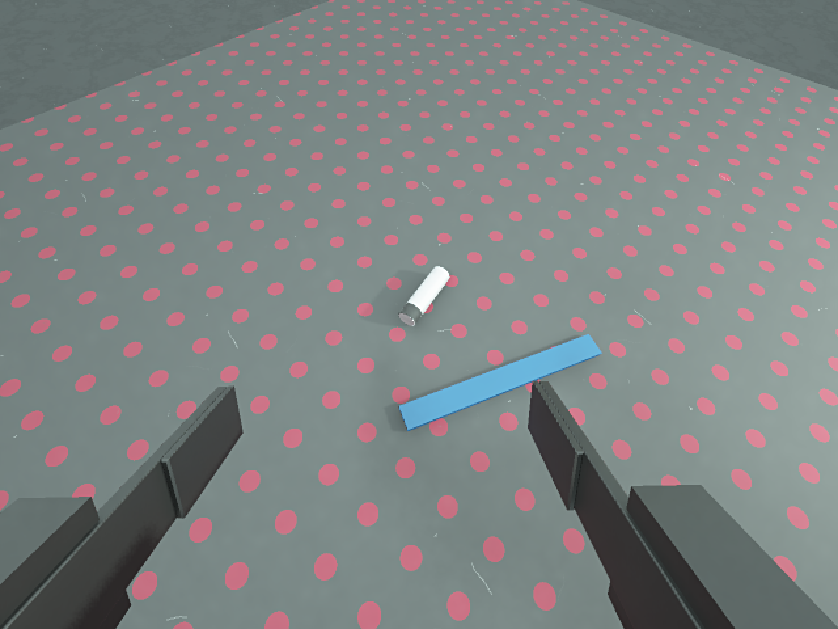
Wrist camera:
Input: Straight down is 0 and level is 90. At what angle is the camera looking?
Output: 31 degrees
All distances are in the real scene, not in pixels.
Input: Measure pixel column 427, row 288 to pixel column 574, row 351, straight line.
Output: 11.3 cm
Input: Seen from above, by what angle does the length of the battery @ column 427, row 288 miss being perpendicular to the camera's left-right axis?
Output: 29 degrees
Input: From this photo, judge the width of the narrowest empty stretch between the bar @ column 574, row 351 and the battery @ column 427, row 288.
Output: 5.1 cm
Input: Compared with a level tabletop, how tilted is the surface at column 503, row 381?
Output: 1 degree
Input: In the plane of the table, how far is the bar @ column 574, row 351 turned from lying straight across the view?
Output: 22 degrees
